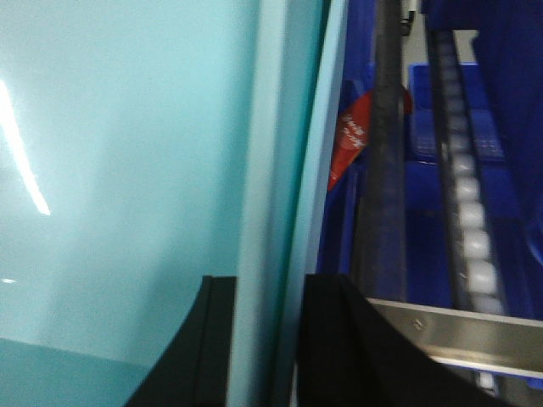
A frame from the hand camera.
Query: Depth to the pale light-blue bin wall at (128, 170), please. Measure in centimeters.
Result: 20.9
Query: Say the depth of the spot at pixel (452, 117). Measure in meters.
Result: 0.514
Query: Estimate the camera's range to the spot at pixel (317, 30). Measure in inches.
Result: 5.5
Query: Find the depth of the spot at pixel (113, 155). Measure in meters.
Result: 0.211
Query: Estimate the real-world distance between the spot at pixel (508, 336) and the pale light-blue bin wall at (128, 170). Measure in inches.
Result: 12.0
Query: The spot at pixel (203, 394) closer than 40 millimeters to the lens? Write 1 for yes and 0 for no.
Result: 0
